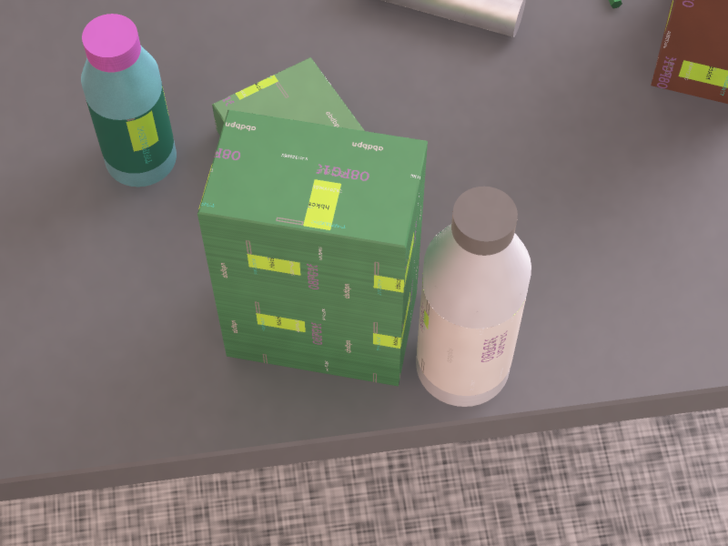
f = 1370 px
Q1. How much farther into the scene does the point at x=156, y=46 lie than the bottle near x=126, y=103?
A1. 4.9 inches

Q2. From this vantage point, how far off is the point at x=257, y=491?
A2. 56.8 inches

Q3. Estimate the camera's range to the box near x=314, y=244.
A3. 25.4 inches

